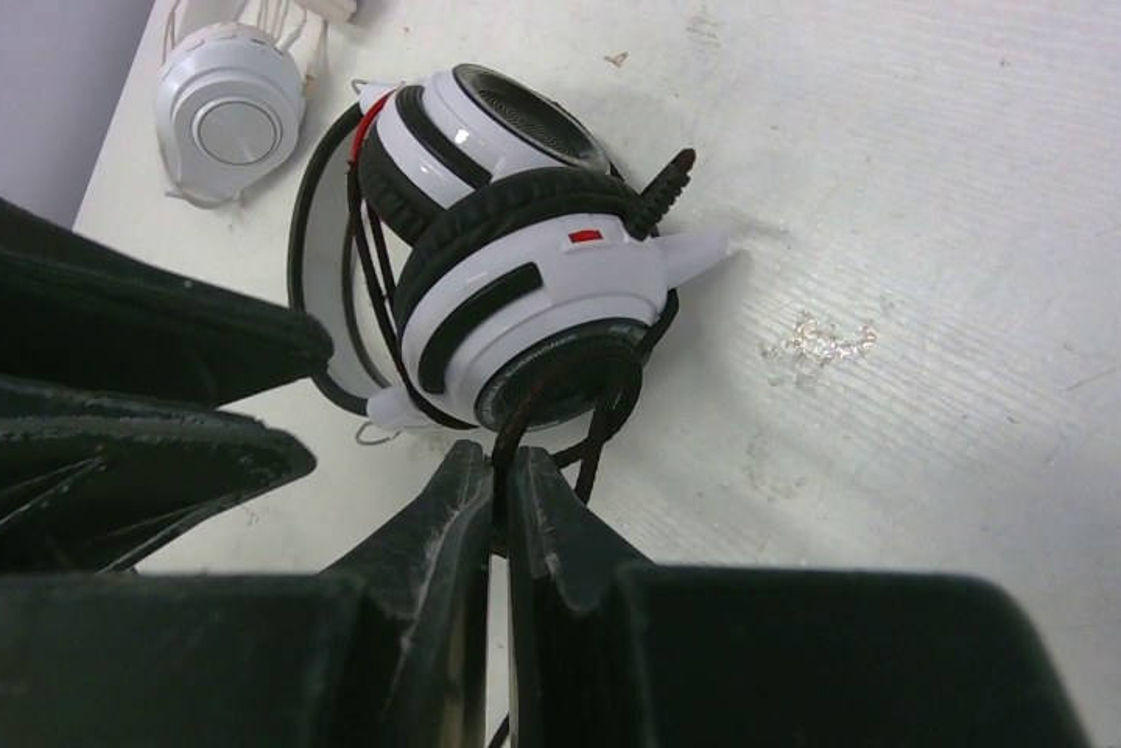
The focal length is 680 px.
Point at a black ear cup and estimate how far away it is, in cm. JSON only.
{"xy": [548, 194], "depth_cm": 20.4}
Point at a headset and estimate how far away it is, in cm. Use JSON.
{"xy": [530, 295], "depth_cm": 20.1}
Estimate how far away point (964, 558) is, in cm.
20.6
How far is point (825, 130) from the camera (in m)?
0.24
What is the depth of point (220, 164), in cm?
39.4
